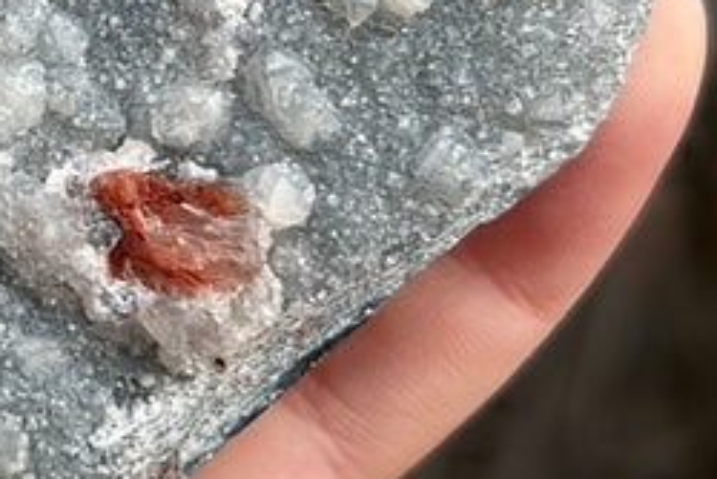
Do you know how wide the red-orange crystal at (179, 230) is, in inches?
~0.4 in.
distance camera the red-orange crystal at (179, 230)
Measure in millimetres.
~292 mm.
